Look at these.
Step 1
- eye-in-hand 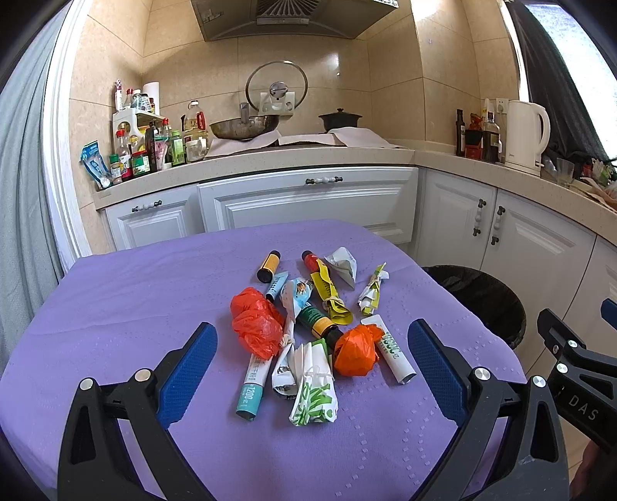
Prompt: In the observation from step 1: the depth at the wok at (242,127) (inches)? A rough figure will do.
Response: 31 in

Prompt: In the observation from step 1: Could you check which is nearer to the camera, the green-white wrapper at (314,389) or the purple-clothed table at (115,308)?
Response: the green-white wrapper

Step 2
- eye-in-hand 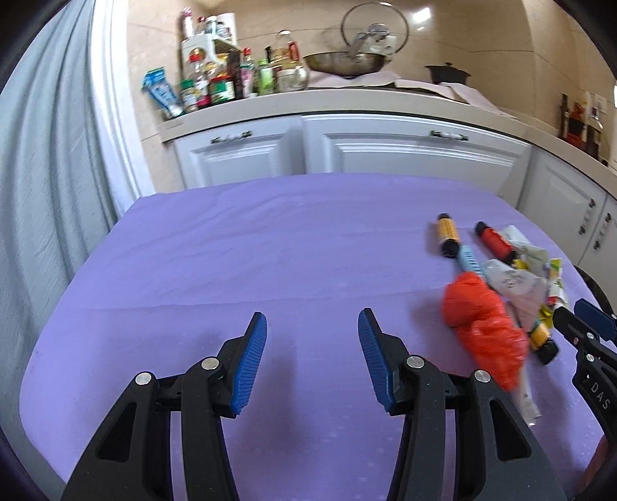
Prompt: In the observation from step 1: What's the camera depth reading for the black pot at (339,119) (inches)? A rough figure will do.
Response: 36 in

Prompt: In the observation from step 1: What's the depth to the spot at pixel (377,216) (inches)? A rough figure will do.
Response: 33 in

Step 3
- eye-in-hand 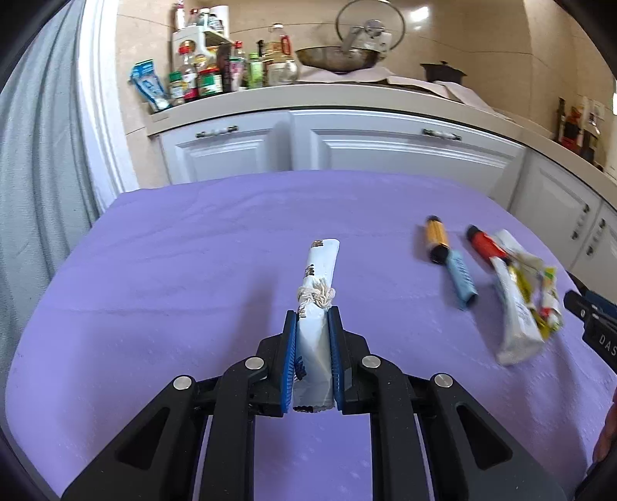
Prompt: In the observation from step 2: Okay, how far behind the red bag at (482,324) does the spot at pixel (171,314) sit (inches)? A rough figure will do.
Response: 3 in

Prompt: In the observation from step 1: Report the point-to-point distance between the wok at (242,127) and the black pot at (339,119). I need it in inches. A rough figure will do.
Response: 17 in

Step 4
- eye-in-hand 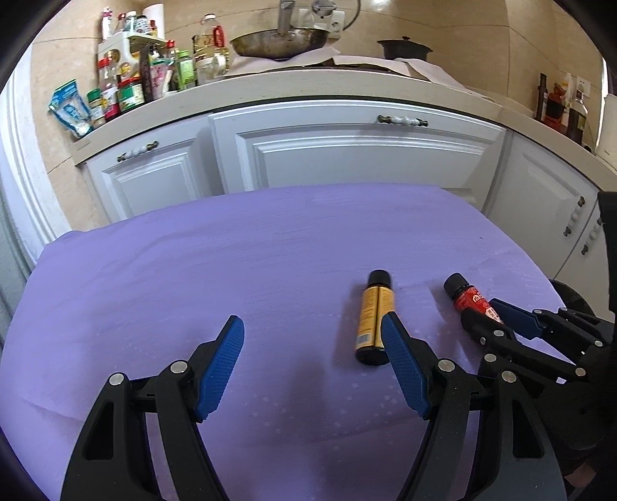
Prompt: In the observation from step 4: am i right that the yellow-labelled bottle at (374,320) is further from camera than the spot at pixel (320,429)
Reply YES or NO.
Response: YES

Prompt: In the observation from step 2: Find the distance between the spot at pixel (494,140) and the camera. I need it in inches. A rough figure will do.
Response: 19 in

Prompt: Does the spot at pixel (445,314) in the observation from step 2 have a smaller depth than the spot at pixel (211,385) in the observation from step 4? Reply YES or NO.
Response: NO

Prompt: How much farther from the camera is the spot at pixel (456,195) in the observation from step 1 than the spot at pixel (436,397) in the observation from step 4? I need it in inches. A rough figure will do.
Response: 24 in

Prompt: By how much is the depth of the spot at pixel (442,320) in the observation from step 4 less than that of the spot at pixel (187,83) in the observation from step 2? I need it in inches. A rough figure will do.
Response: 12 in

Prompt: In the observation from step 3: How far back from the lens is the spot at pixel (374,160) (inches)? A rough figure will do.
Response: 22 in

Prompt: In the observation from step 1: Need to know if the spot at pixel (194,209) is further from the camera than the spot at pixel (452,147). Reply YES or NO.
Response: NO

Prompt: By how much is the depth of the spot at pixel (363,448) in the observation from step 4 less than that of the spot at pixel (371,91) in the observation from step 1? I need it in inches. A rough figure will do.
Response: 40 in

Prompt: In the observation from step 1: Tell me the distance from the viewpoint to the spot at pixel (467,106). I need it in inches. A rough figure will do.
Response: 32 in

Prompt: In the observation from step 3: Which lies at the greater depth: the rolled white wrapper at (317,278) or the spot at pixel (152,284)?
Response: the spot at pixel (152,284)

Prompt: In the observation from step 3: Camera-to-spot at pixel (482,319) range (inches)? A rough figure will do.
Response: 6 in

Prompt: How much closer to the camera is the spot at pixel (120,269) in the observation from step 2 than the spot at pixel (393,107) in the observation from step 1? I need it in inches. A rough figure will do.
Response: 29 in

